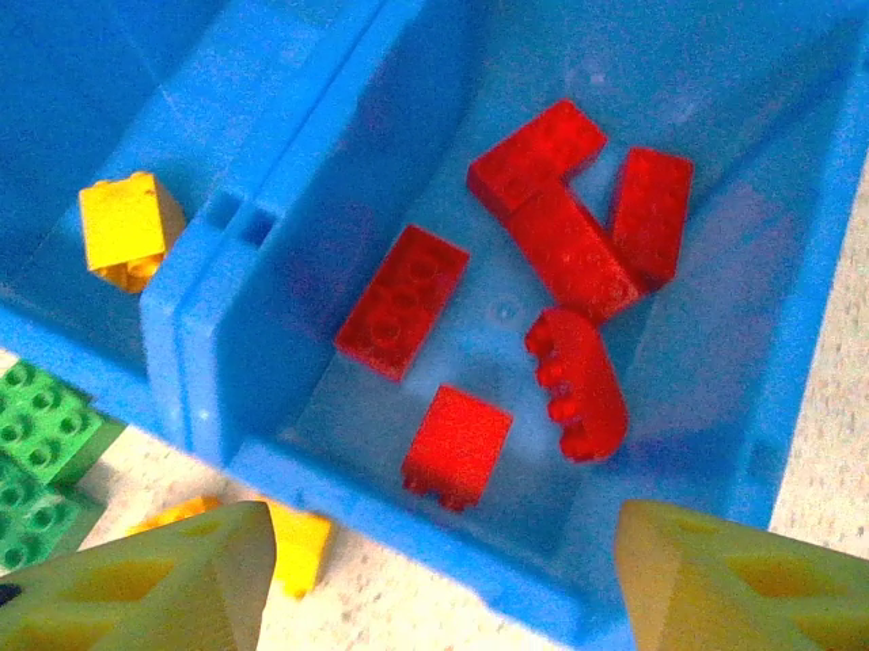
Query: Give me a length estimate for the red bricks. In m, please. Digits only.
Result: 0.064
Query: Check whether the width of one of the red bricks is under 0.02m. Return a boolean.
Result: False
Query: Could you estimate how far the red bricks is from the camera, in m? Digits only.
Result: 0.229
